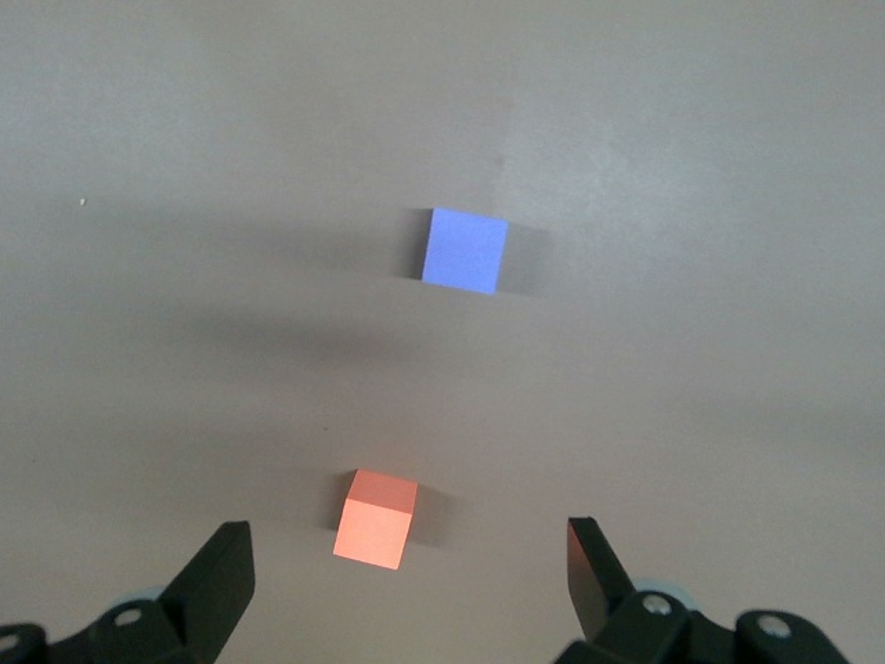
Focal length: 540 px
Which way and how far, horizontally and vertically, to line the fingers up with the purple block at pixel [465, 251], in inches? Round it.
Right 1 inch, up 4 inches

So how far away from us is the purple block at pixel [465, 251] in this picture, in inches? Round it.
Approximately 17 inches

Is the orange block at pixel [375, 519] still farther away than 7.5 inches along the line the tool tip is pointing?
Yes

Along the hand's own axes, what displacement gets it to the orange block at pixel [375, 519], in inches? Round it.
Left 2 inches; down 6 inches; forward 12 inches

